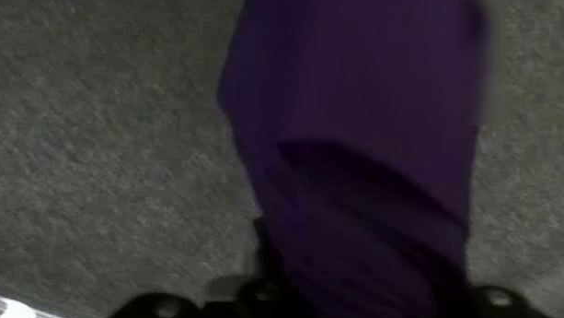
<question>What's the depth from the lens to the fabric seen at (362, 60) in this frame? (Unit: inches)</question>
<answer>The fabric seen at (362, 60) sits about 5.2in away.</answer>
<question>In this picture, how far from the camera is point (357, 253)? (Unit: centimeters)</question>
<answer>About 13.3cm.</answer>
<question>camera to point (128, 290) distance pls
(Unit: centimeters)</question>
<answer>Maybe 26.8cm.</answer>
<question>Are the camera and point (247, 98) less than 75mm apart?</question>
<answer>No.</answer>
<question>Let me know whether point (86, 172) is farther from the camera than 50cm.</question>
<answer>No.</answer>
